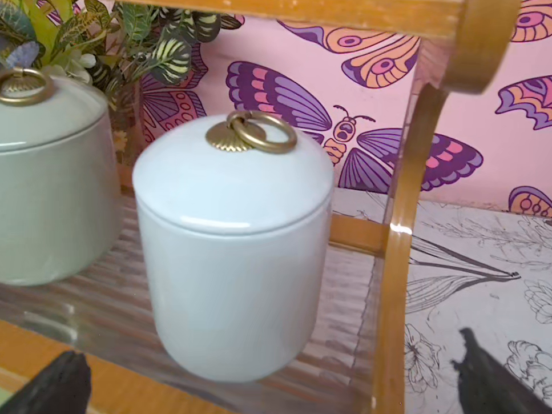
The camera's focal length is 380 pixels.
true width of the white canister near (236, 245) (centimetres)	7.0
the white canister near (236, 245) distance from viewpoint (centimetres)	12.2
